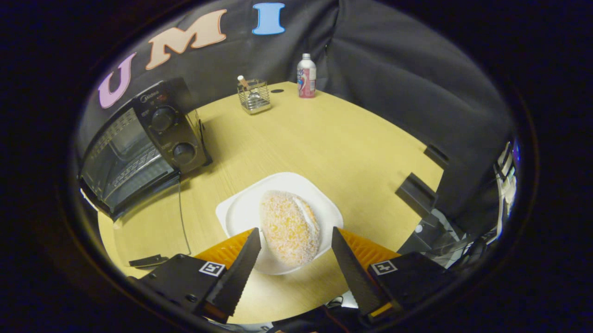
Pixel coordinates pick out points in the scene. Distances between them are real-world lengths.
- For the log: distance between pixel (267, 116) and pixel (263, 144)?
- approximately 14.7 cm
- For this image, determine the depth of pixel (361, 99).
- approximately 70.4 cm
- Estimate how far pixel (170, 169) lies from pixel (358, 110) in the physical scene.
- approximately 51.9 cm
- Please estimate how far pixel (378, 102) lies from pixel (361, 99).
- approximately 11.5 cm
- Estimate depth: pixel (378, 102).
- approximately 62.8 cm
